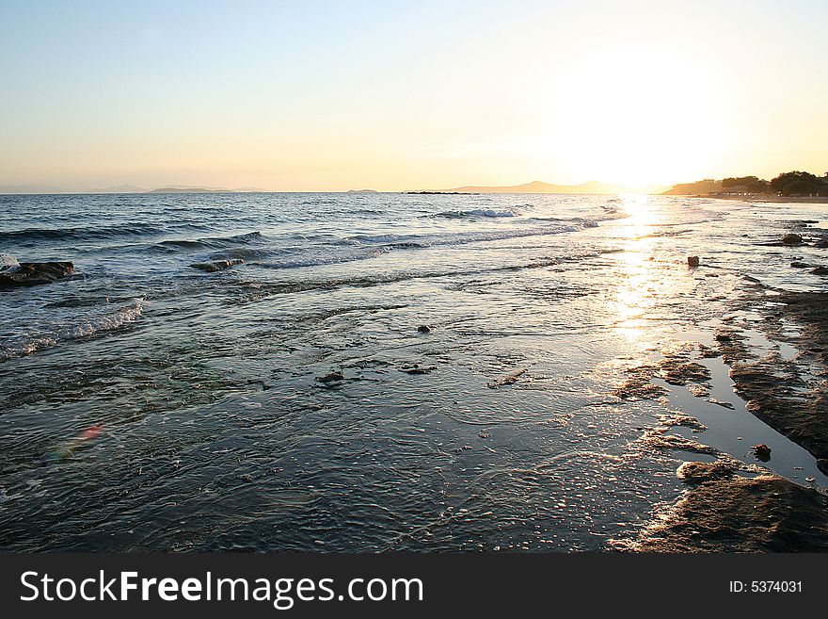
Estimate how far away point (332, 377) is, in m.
6.668
